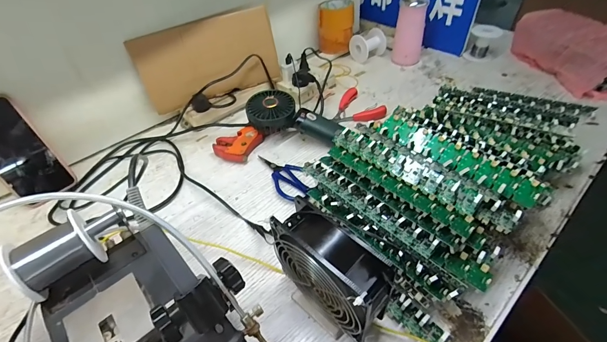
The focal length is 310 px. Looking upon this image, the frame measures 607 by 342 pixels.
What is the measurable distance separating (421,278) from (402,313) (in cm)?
4.5

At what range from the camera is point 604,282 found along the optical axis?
130.0 cm

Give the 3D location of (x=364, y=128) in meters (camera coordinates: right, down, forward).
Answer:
(0.086, -0.061, 0.444)

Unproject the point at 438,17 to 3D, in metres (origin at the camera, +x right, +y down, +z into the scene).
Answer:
(0.313, -0.357, 0.723)

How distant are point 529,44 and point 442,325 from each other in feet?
2.128

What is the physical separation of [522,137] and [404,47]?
0.357 metres

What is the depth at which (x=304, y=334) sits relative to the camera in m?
0.348

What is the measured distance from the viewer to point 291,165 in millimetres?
522

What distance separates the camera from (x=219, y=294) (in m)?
0.231

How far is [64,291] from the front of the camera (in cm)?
32.2

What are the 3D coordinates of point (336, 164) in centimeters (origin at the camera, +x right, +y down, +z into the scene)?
(4.6, -0.9, 43.4)

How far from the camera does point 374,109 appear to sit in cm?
60.0

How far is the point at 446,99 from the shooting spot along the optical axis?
534mm

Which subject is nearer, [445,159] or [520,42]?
[445,159]

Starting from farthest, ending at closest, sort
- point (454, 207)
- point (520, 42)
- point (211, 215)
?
point (520, 42) > point (211, 215) > point (454, 207)

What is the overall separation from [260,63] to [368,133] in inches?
12.01

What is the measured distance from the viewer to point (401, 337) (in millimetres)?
337

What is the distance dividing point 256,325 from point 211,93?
49.5 cm

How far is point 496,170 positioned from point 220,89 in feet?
1.634

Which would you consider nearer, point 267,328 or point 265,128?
point 267,328

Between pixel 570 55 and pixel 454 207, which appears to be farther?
pixel 570 55

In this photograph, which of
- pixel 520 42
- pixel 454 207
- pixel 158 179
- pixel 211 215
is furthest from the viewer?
pixel 520 42

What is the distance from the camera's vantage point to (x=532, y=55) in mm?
679
